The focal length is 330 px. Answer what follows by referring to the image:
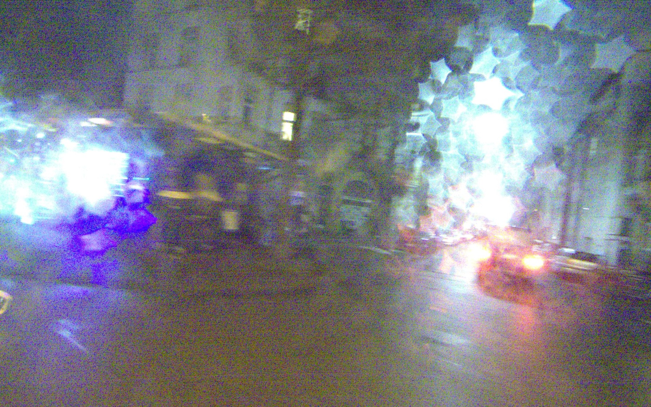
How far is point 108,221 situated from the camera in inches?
322

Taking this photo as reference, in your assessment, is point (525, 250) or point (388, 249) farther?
point (388, 249)

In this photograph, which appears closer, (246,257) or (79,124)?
(246,257)

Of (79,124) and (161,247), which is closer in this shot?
(161,247)

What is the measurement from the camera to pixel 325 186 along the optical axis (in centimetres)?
2406

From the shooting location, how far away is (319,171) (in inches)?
922

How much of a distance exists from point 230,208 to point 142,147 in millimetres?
2430

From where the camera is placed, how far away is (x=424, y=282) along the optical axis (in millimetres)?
9377

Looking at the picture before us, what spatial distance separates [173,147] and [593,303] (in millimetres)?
12554

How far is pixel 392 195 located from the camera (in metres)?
15.4

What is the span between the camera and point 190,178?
8283mm

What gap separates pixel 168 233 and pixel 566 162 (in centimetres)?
5215

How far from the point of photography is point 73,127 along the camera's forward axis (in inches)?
328

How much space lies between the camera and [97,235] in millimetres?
8163

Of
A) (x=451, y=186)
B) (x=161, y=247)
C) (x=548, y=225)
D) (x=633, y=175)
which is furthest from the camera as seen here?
(x=451, y=186)

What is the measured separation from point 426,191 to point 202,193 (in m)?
33.0

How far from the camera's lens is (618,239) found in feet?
76.5

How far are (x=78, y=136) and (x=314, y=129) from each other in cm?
610

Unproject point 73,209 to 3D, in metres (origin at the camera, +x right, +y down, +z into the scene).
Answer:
(-6.77, -0.08, 8.94)

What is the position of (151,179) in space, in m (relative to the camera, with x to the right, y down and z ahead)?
(-3.94, -0.71, 7.51)

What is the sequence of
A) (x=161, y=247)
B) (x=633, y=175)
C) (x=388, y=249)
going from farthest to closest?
(x=633, y=175)
(x=388, y=249)
(x=161, y=247)

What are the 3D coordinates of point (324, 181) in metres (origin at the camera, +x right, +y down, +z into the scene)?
(-0.20, -2.08, 23.60)

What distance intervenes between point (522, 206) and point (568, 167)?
40.4m
